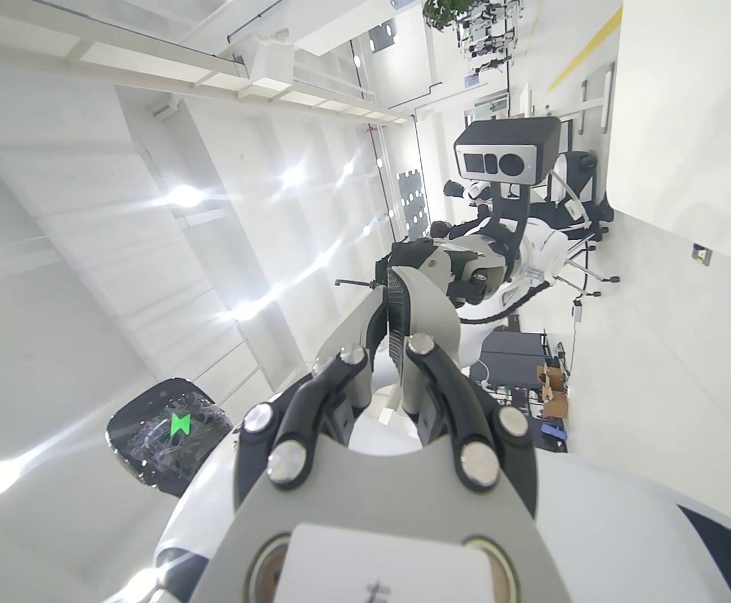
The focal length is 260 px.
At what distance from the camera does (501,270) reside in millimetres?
222

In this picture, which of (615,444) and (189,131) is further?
(189,131)

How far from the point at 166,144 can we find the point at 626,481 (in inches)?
228.36

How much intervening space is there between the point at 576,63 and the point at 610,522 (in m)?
3.850

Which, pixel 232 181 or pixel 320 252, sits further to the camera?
pixel 320 252

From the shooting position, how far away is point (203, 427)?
512 mm

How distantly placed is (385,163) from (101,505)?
8.201m

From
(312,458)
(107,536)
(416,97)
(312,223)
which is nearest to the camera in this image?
(312,458)

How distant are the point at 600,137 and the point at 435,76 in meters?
5.917

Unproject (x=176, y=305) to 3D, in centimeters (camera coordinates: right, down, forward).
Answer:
(-318.2, 35.8, 383.4)

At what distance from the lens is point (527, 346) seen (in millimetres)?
4397

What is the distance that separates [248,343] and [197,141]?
3513 mm

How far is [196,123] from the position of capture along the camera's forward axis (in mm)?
4031

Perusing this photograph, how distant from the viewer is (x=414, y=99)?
6.923 meters

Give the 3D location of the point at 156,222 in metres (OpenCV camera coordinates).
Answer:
(-3.340, -0.853, 3.682)

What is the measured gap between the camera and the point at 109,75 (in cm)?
330.9

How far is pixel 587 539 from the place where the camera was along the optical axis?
23.1 cm

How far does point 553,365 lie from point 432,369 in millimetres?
4895

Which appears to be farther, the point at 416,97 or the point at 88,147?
the point at 416,97

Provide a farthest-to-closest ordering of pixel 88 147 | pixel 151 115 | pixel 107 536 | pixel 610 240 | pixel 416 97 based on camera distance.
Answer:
1. pixel 416 97
2. pixel 151 115
3. pixel 88 147
4. pixel 107 536
5. pixel 610 240

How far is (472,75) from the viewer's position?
6285 mm

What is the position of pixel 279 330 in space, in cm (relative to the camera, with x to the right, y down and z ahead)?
(-215.4, 96.7, 507.6)

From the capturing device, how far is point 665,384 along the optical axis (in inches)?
60.88
